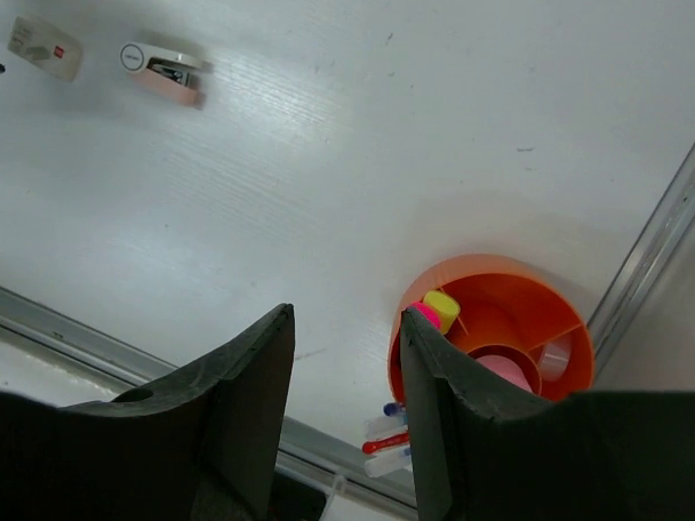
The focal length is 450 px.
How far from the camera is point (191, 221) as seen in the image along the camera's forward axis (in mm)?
432

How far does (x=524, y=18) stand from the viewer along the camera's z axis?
35.4cm

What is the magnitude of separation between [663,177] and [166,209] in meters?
0.445

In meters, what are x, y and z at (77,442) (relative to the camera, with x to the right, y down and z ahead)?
(-0.027, 0.018, 0.045)

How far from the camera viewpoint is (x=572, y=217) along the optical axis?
382mm

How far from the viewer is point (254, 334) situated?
0.116 m

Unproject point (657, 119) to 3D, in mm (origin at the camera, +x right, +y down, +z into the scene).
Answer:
(256, -116, 356)

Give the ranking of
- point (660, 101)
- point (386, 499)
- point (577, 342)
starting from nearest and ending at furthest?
1. point (577, 342)
2. point (660, 101)
3. point (386, 499)

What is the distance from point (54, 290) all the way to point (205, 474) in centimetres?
49.0

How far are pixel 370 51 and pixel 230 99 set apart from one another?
0.430ft

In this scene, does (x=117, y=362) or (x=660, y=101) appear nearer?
(x=660, y=101)

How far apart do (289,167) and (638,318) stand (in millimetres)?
349

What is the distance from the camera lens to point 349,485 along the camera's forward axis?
0.476 metres

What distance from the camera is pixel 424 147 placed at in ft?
1.270

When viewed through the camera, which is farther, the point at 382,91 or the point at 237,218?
the point at 237,218

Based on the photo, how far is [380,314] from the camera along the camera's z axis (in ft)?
1.397

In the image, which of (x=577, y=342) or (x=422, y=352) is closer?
(x=422, y=352)

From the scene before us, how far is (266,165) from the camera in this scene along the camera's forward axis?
0.410 metres

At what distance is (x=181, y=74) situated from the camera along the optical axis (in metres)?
0.384

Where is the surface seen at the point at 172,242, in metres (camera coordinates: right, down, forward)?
(-0.170, -0.017, 0.440)

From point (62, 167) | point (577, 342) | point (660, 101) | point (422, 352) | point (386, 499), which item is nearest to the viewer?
point (422, 352)

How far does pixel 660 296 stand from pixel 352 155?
1.008 ft
